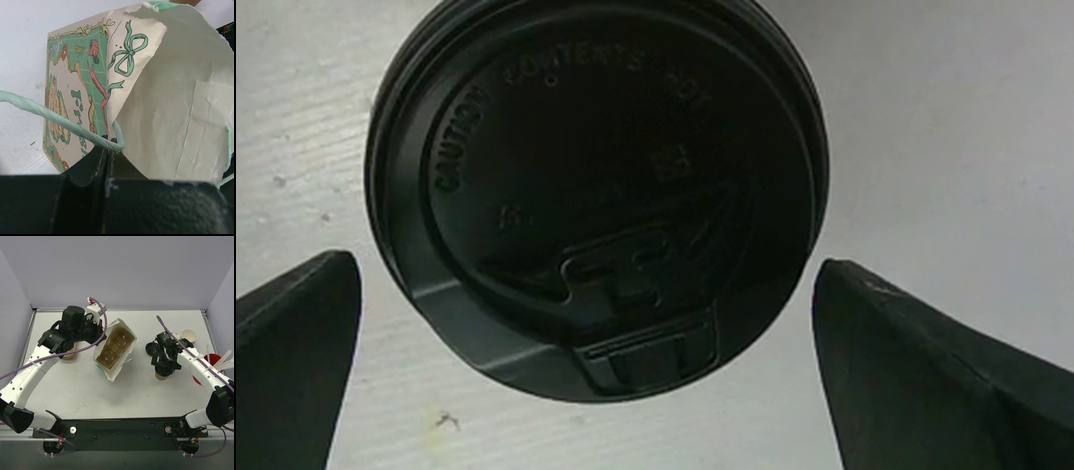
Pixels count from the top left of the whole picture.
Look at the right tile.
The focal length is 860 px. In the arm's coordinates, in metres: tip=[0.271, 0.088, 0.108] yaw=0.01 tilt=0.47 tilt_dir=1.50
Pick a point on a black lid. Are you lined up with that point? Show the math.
Black lid: pixel (598, 158)
Spot straight below the gripper: (581, 248)
Error right in the image ~ 0.003 m
Error up in the image ~ 0.018 m
Image right, in the arm's axes = (cos(yaw), sin(yaw)) = (cos(0.01), sin(0.01)) = (1.000, 0.010)
Image up, in the arm's axes = (-sin(yaw), cos(yaw)) = (-0.010, 1.000)
Move = error right * image right + error up * image up = 0.003 * (1.000, 0.010) + 0.018 * (-0.010, 1.000) = (0.003, 0.018) m
Goal = tip + move = (0.271, 0.088) + (0.003, 0.018) = (0.274, 0.106) m
Distance to move = sqrt(0.003**2 + 0.018**2) = 0.018 m
Lined up (within 0.02 m)? 0.018 < 0.02, so yes
